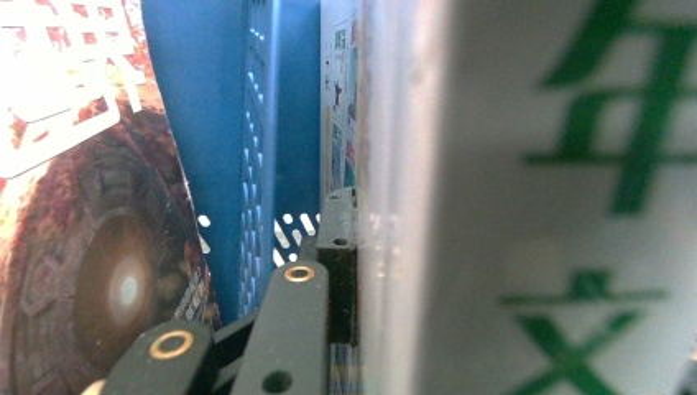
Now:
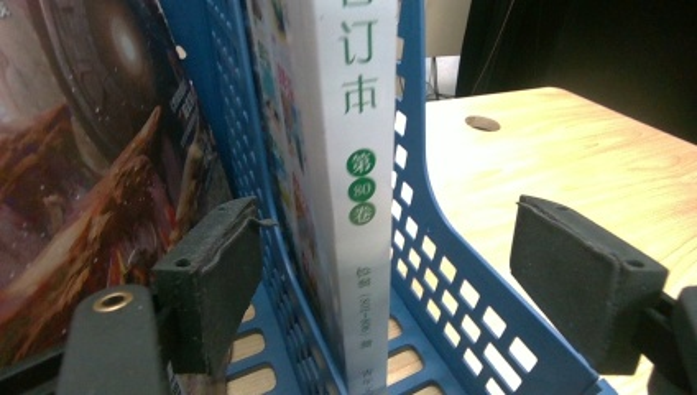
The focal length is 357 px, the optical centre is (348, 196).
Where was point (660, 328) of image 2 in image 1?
on the gripper
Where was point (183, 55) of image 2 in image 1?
[206, 226]
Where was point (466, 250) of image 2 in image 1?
out of view
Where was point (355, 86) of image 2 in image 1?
moved
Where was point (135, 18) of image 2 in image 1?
[152, 236]
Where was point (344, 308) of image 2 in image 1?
out of view
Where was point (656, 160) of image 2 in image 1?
out of view
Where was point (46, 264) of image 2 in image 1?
out of view
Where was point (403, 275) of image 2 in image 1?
out of view
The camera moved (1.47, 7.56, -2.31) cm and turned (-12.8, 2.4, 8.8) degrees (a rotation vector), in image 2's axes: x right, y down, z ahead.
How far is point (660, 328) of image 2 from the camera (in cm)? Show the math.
Same point in image 1: it moves with the camera, so can't triangulate
Estimated depth ≈ 6.1 cm
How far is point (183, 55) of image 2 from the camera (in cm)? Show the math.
Same point in image 1: (206, 226)
Lens distortion: small
With the camera's turn undone = (206, 226) rotated by (12.8, -2.4, -8.8) degrees = (189, 169)
Disparity in y = 169 - 55 = 114 px
Pixels from centre = 169 - 196 = -27 px
Depth = (focal length * move down - pixels from centre * move ahead) / disparity = (357 * 7.56 - (-27) * (-2.31)) / 114 = (2698.92 - 62.37) / 114 = 2636.55 / 114 = 23.1 cm
